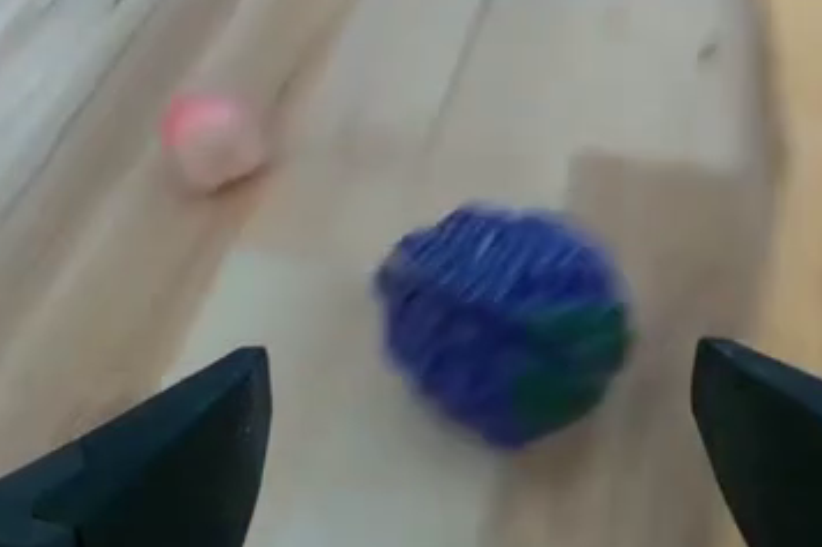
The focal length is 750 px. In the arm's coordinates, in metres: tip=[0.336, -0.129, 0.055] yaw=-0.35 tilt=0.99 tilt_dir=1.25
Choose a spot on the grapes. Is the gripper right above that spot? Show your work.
Grapes: pixel (504, 324)
Going straight down, the gripper lands at: (474, 517)
Gap right in the picture ~ 0.006 m
Gap up in the picture ~ 0.020 m
Picture right, in the arm's axes = (cos(yaw), sin(yaw)) = (cos(-0.35), sin(-0.35)) = (0.939, -0.343)
Picture up, in the arm's axes = (-sin(yaw), cos(yaw)) = (0.343, 0.939)
Move = gap right * picture right + gap up * picture up = 0.006 * (0.939, -0.343) + 0.020 * (0.343, 0.939) = (0.012, 0.017) m
Target = tip + move = (0.336, -0.129) + (0.012, 0.017) = (0.348, -0.112) m
Distance to move = sqrt(0.012**2 + 0.017**2) = 0.021 m
Lined up (within 0.02 m)? 0.021 >= 0.02, so no
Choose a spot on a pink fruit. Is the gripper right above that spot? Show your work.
Pink fruit: pixel (213, 135)
Going straight down, the gripper lands at: (474, 517)
Gap right in the picture ~ -0.067 m
Gap up in the picture ~ 0.100 m
Picture right, in the arm's axes = (cos(yaw), sin(yaw)) = (cos(-0.35), sin(-0.35)) = (0.939, -0.343)
Picture up, in the arm's axes = (-sin(yaw), cos(yaw)) = (0.343, 0.939)
Move = gap right * picture right + gap up * picture up = -0.067 * (0.939, -0.343) + 0.100 * (0.343, 0.939) = (-0.029, 0.117) m
Target = tip + move = (0.336, -0.129) + (-0.029, 0.117) = (0.307, -0.012) m
Distance to move = sqrt((-0.029)**2 + 0.117**2) = 0.121 m
Lined up (within 0.02 m)? 0.121 >= 0.02, so no
